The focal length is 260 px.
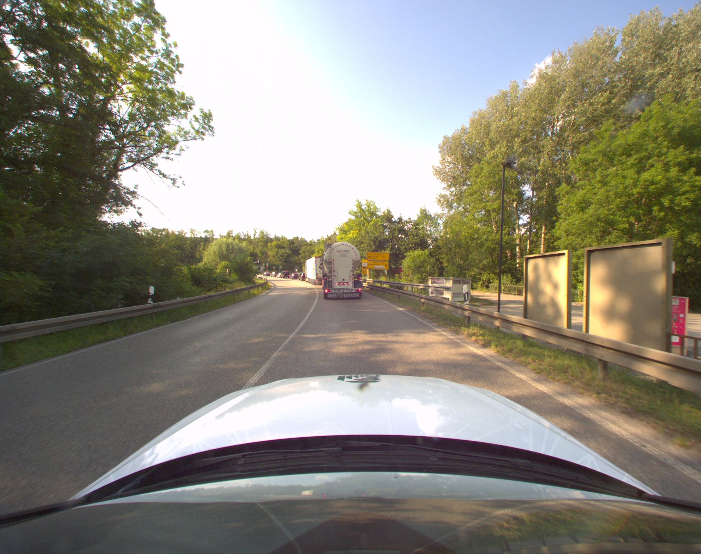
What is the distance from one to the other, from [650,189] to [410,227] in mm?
26806

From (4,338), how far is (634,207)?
31.6 metres

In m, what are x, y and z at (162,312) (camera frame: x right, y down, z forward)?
(-7.28, 1.39, 9.91)

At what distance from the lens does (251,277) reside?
106ft

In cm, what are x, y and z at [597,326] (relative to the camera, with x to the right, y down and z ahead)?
(448, 93, 485)

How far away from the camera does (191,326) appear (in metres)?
8.45

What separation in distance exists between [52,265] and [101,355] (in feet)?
12.8

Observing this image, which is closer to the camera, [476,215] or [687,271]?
[687,271]

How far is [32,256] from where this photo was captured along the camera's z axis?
7.27 m

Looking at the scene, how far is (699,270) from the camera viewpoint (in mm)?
20420

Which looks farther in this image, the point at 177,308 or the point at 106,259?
the point at 177,308

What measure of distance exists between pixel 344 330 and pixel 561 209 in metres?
24.2

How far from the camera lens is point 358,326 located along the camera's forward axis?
802cm

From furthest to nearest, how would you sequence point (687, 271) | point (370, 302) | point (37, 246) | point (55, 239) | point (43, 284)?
point (687, 271)
point (370, 302)
point (55, 239)
point (37, 246)
point (43, 284)

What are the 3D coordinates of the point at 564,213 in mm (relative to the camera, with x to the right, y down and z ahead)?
(18098, -5265, 22757)

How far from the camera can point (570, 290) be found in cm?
545

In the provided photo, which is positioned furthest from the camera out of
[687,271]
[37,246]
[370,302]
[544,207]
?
[544,207]

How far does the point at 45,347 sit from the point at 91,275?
517 centimetres

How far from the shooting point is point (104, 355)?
539 centimetres

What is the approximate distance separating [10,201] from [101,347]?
547cm

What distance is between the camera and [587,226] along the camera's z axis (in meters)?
20.5

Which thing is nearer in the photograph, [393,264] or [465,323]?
[465,323]

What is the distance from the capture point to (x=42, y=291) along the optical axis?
19.9ft
